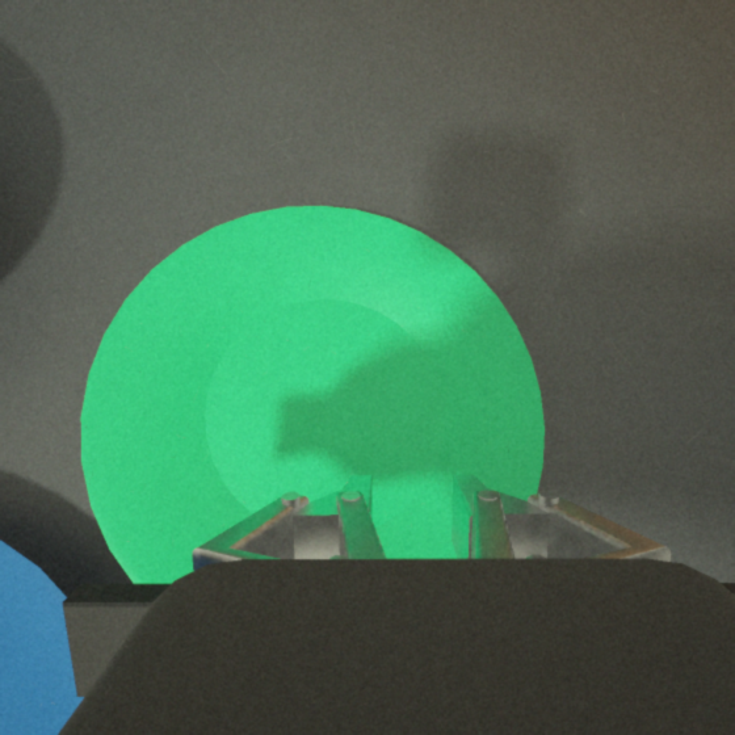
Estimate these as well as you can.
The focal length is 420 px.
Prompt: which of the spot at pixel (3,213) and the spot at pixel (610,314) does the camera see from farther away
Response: the spot at pixel (610,314)

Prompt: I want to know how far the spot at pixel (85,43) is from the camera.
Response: about 224 millimeters

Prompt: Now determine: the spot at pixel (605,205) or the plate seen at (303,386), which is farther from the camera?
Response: the spot at pixel (605,205)

